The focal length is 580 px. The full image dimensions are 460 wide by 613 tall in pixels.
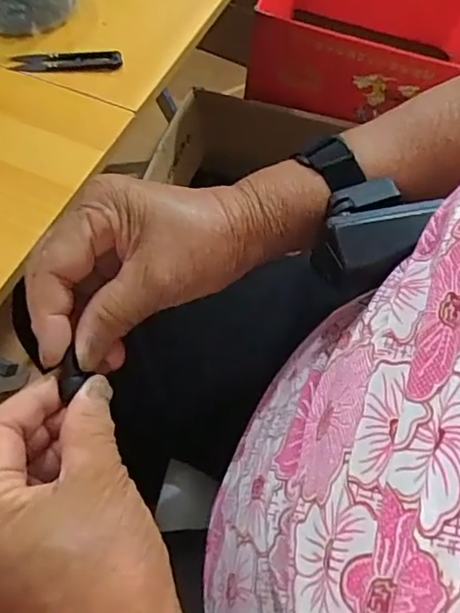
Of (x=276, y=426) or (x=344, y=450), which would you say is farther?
(x=276, y=426)

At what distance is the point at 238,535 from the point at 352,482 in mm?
105

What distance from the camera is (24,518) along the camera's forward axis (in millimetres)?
220

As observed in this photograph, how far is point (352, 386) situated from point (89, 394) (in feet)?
0.391

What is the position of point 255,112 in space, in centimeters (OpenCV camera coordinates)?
(4.2, -32.5, 94.6)

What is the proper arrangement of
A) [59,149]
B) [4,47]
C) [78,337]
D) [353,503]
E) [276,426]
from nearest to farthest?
[353,503] → [78,337] → [276,426] → [59,149] → [4,47]

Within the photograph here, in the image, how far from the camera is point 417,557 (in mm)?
164

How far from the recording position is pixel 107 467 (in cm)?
24.6

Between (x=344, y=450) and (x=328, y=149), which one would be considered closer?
(x=344, y=450)

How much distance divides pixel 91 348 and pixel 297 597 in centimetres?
13.5

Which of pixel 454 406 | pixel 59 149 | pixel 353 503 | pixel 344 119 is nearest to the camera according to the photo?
pixel 454 406

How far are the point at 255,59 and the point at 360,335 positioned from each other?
2.420ft

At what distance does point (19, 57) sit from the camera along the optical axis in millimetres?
521

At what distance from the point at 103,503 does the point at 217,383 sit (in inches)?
10.00

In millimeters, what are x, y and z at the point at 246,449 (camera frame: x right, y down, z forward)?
(10, 81, 338)

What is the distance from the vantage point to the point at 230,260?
0.283 meters

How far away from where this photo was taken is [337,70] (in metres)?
0.868

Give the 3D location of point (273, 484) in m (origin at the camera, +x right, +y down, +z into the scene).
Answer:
(0.020, 0.081, 0.272)

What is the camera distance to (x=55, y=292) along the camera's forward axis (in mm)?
265

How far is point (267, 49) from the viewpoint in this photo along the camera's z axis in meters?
0.858

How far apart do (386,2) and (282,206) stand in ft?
3.231

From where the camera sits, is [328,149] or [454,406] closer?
[454,406]

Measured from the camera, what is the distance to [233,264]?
28.6cm
